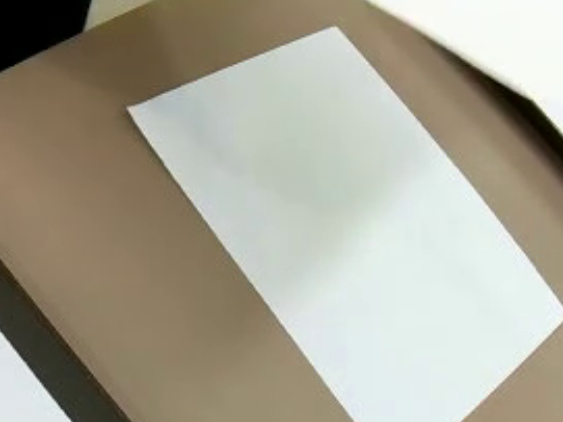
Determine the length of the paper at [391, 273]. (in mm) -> My estimate is 293 millimetres.
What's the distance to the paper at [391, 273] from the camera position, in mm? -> Looks like 499 millimetres.
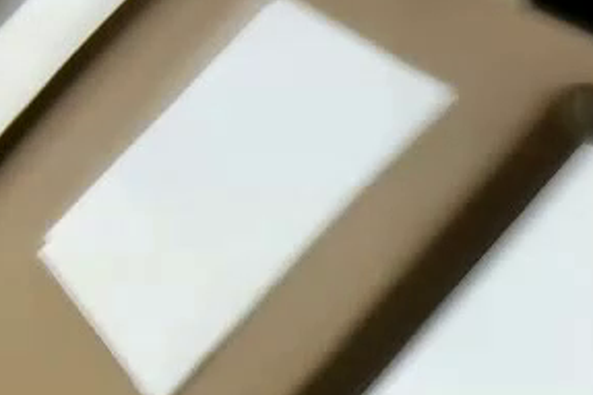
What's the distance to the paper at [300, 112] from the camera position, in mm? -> Looks like 548 millimetres.
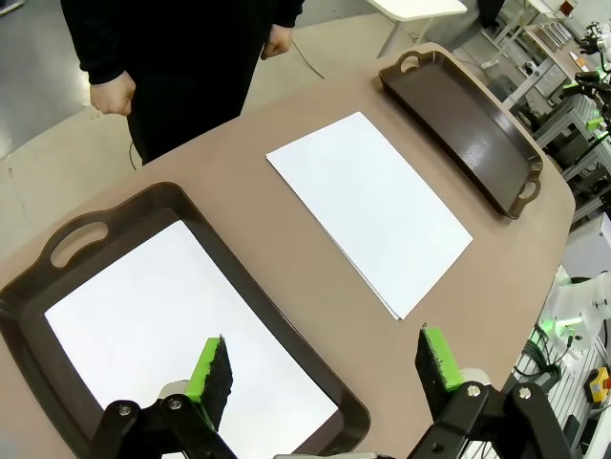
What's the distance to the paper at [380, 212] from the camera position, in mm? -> Looks like 504 millimetres.
